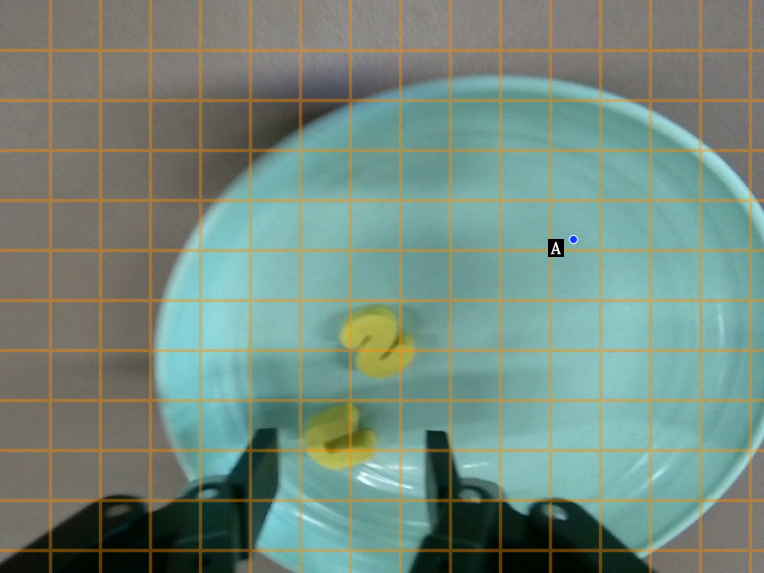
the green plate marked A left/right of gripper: right
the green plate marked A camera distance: 0.148 m
